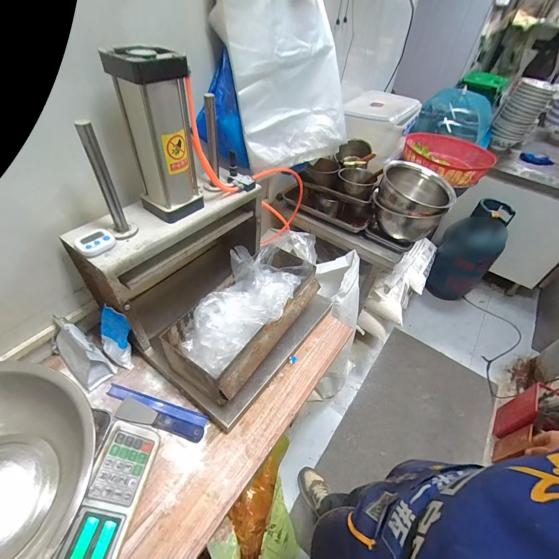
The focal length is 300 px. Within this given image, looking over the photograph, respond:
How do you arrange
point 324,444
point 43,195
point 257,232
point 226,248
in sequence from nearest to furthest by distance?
point 43,195 → point 257,232 → point 226,248 → point 324,444

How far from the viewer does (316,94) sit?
947 millimetres

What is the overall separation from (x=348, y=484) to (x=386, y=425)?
0.36 meters

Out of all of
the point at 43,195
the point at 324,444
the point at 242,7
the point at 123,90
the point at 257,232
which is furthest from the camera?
the point at 324,444

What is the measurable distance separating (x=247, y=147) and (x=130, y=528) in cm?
96.4

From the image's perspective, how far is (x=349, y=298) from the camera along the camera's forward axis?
3.599 ft

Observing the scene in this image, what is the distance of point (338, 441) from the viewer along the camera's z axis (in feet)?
4.63

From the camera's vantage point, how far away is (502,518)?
24.8cm

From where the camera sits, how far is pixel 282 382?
0.80 metres

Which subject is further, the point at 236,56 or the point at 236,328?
the point at 236,56

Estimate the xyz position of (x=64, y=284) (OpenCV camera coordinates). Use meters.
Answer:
(-0.548, 0.012, 0.755)

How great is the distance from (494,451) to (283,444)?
116.1 centimetres

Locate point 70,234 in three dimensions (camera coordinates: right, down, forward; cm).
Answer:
(-46.1, -10.0, 65.2)

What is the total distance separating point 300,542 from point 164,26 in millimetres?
1689

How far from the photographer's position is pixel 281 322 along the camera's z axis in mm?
775

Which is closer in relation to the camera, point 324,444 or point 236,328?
point 236,328

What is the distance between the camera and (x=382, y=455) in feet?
4.61

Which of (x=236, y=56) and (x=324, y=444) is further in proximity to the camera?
(x=324, y=444)

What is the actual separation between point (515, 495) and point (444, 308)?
2127 mm

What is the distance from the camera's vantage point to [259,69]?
811 mm

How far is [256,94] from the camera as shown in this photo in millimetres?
837

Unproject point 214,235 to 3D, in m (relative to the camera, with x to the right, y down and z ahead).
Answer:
(-0.181, -0.123, 0.830)

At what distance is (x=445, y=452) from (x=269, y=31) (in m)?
1.85
